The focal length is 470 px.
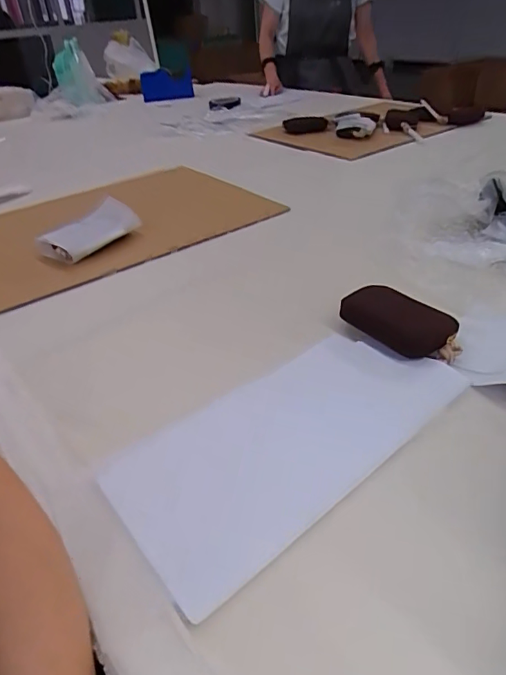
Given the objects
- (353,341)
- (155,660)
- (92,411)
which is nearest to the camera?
(155,660)

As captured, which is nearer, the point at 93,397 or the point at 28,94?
the point at 93,397

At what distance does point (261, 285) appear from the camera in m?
0.717

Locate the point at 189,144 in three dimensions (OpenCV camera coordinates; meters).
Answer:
(-0.162, -0.488, 1.192)

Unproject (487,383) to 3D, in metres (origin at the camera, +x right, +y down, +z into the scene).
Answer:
(0.216, 0.042, 0.433)

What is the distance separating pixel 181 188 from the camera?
40.08 inches

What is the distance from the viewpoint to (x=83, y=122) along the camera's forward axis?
1.523 meters

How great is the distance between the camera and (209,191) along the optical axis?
981 mm

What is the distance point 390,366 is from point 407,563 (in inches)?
7.99

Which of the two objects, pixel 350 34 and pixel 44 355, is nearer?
pixel 44 355

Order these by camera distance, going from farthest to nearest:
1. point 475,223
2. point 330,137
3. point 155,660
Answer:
point 330,137
point 475,223
point 155,660

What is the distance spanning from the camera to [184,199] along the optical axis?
1036 millimetres

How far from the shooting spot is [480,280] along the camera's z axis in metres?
0.577

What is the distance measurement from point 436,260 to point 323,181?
52.9 cm

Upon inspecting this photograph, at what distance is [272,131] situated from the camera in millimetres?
1168

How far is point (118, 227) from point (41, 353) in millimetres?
239

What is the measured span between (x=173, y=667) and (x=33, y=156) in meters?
1.471

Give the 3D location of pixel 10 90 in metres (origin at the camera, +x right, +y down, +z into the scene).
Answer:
(-0.787, -0.803, 1.529)

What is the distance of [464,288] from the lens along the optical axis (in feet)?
1.879

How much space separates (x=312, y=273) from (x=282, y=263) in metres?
0.053

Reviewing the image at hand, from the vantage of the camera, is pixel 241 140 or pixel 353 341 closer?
pixel 353 341

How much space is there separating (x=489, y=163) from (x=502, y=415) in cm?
47.1

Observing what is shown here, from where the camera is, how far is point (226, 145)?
3.628 ft
